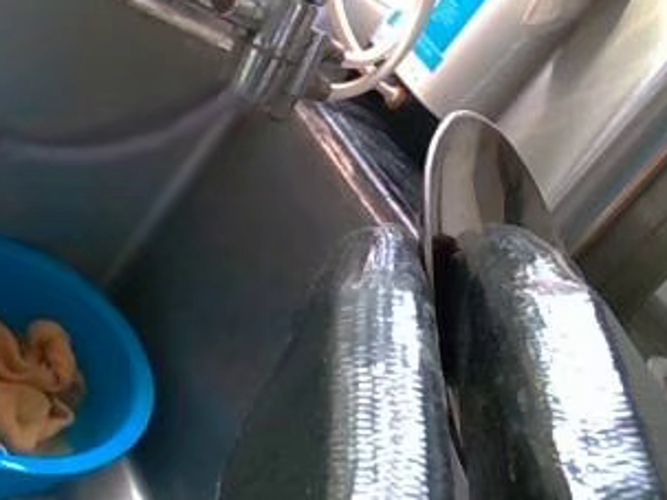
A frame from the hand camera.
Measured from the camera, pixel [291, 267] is 468 millimetres away.
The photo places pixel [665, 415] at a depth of 64 millimetres.
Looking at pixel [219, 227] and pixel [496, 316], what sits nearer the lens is pixel [496, 316].
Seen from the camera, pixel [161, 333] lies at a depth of 529 millimetres.
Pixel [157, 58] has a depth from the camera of 482 millimetres.
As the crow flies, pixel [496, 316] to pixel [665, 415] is 16 millimetres.
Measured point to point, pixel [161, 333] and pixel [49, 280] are 73 millimetres apart.
